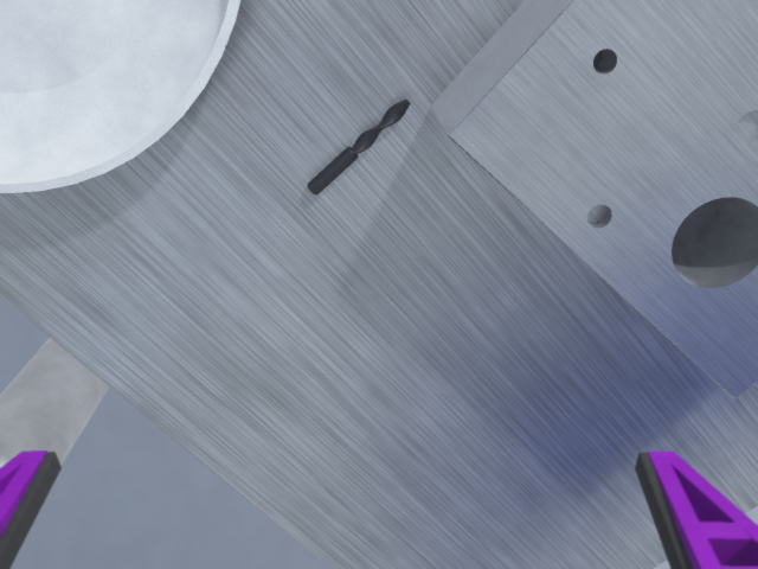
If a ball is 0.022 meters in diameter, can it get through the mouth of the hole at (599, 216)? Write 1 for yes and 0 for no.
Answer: 0
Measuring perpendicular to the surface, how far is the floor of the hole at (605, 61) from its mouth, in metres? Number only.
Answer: 0.019
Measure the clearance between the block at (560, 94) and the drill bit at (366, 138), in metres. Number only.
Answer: 0.011
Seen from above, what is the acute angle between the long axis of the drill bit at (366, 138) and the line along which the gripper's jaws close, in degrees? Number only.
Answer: 41
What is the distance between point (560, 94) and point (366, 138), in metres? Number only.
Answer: 0.112
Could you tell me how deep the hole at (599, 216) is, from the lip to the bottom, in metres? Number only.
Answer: 0.007
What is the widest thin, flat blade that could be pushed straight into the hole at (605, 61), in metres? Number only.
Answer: 0.010
